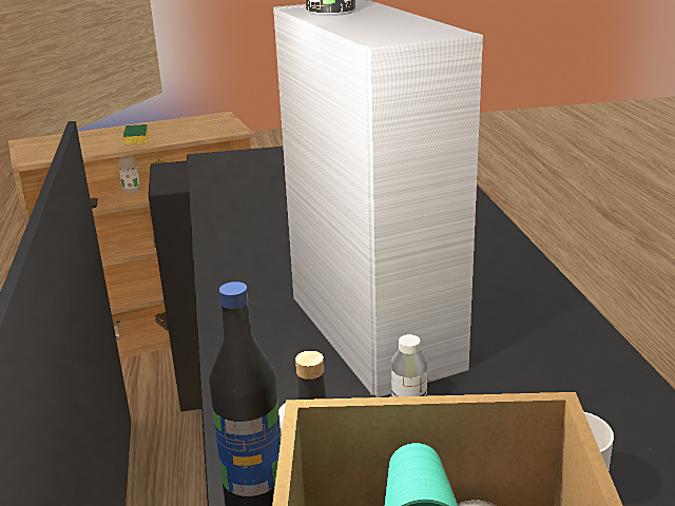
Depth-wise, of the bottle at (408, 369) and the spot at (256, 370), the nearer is the spot at (256, 370).
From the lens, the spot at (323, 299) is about 132 centimeters away.
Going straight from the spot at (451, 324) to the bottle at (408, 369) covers 12 centimeters.
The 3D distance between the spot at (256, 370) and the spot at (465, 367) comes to 45 centimeters.
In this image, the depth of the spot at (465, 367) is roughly 124 centimeters.
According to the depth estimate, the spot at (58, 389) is 155 centimeters from the camera.
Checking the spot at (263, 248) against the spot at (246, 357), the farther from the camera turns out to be the spot at (263, 248).
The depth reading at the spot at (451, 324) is 119 centimeters.
